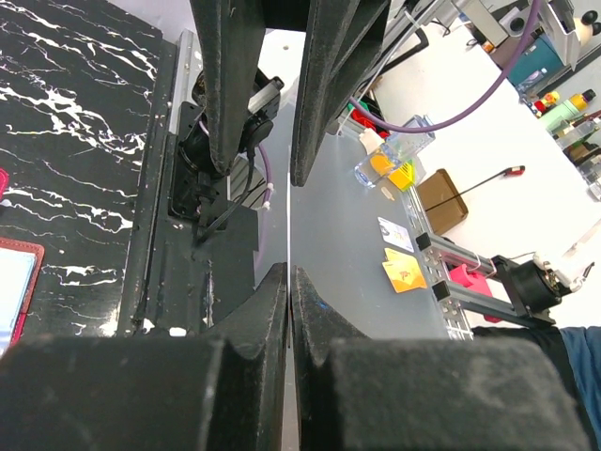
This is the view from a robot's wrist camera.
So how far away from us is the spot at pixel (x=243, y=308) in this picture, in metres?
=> The spot at pixel (x=243, y=308) sits 0.096m from the camera.
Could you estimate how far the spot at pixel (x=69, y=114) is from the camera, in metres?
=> In this image, the depth of the spot at pixel (x=69, y=114) is roughly 0.391m.
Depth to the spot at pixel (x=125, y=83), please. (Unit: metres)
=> In camera coordinates, the spot at pixel (x=125, y=83) has a depth of 0.468m.
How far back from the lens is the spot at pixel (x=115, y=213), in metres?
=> The spot at pixel (x=115, y=213) is at a depth of 0.362m.
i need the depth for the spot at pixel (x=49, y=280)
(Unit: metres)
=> In this image, the depth of the spot at pixel (x=49, y=280) is roughly 0.294m.
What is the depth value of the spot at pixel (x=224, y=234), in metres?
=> The spot at pixel (x=224, y=234) is at a depth of 0.435m.
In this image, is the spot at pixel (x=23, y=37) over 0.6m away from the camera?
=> No
